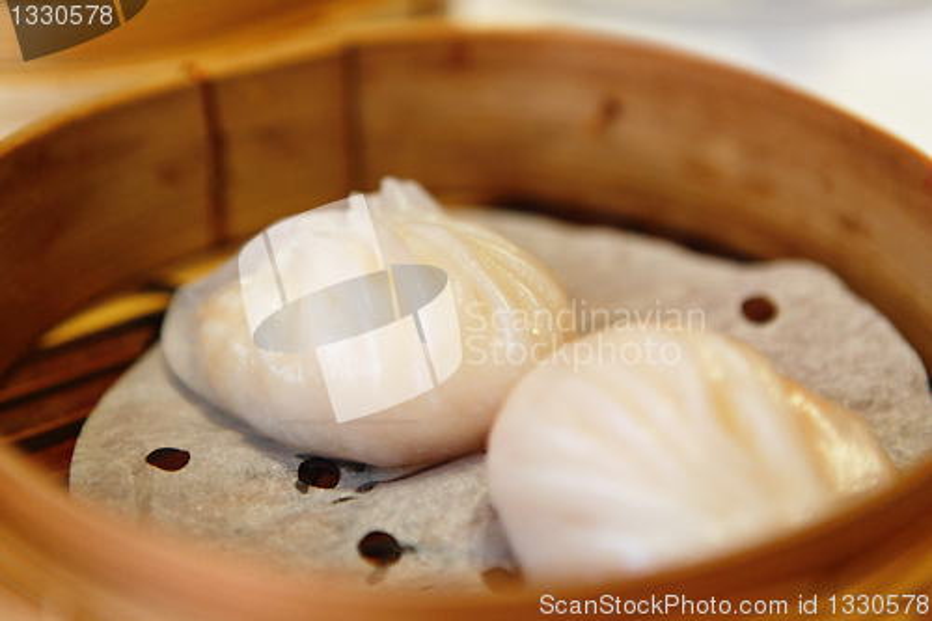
Operator: Measure longest side of the translucent dumpling wrapper located at column 666, row 455. Report lengths in millimetres. Leave out the unit.
Robot: 47
Operator: Does the translucent dumpling wrapper located at column 666, row 455 or the dim sum dumpling located at column 353, row 329 sit farther from the camera?
Robot: dim sum dumpling
Operator: From the image, estimate how long the dim sum dumpling located at column 353, row 329 really is. Report lengths in millimetres. Leave out the unit.
Robot: 58
